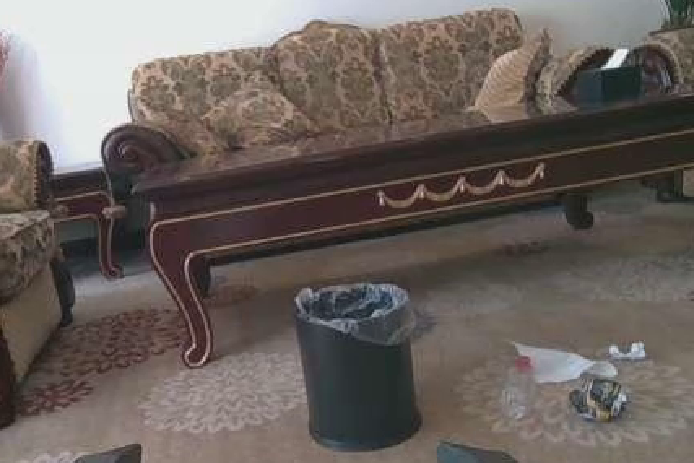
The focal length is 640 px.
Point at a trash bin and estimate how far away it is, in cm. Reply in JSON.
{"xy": [358, 325], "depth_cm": 114.3}
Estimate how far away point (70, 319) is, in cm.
238.7
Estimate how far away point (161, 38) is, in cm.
343.7
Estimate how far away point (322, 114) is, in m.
3.29
